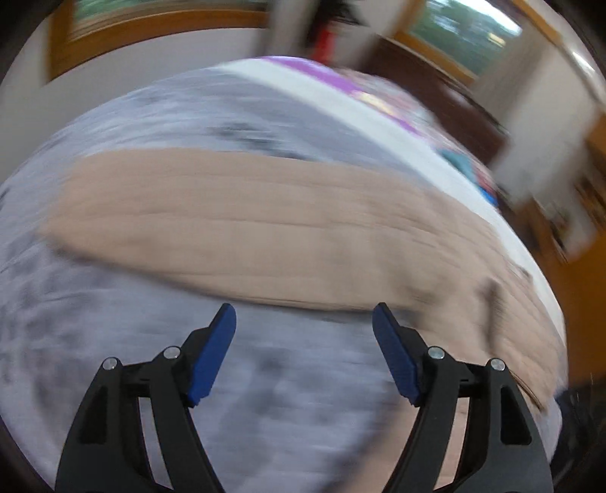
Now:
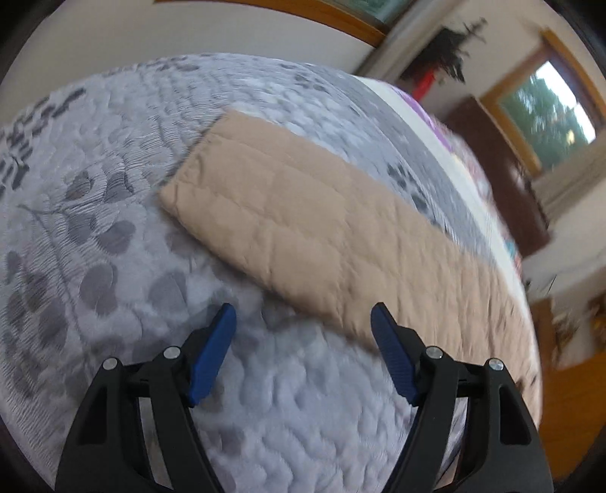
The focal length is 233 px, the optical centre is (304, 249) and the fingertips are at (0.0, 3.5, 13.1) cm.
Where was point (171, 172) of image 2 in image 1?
[45, 217]
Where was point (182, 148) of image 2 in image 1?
[45, 198]
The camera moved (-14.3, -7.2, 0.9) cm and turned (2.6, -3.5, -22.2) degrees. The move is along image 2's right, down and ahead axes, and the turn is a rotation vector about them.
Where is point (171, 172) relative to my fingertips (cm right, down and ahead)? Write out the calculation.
In image 1: (45, 217)
Lens distortion: too large to triangulate
Estimated depth ≈ 14.3 cm
Right of the camera ≈ -9.8 cm
Down from the camera ≈ -5.7 cm
From the fingertips = (right, down, depth) − fingertips = (-9.8, -5.7, 14.3) − (0.0, 3.5, 13.1) = (-9.8, -9.2, 1.2) cm
If I closed now, would that point be between the fingertips? no
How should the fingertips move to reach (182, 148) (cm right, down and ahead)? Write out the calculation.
In image 1: (45, 198)
Lens distortion: too large to triangulate
Estimated depth ≈ 15.6 cm
Right of the camera ≈ -9.9 cm
Down from the camera ≈ -8.2 cm
From the fingertips = (right, down, depth) − fingertips = (-9.9, -8.2, 15.6) − (0.0, 3.5, 13.1) = (-9.9, -11.7, 2.5) cm
If I closed now, would that point be between the fingertips? no
